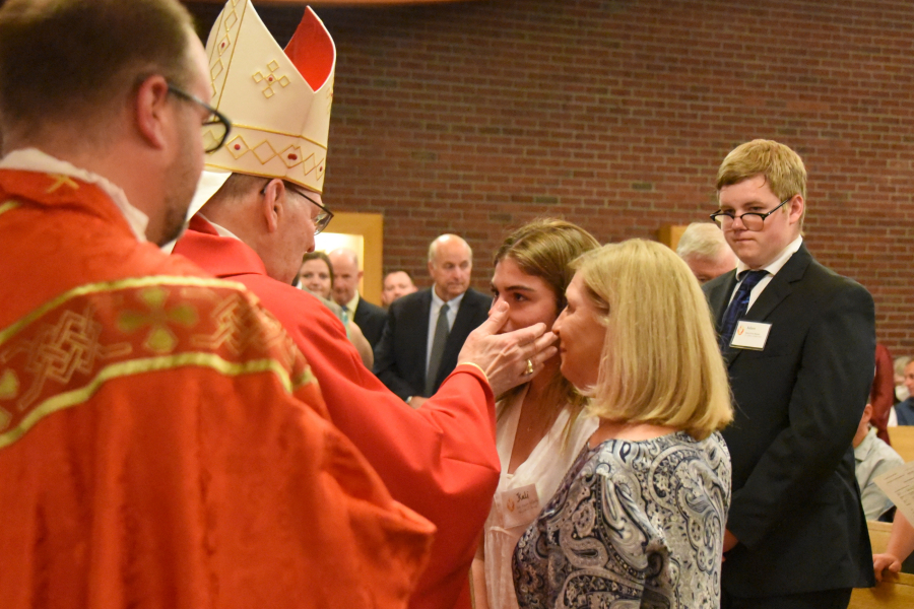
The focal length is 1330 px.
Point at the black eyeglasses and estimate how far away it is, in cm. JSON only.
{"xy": [745, 218], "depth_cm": 245.9}
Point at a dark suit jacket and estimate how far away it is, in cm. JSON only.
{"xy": [798, 434], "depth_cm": 230.3}
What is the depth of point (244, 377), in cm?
140.0
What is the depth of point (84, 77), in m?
1.421
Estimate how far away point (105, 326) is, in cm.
136.9
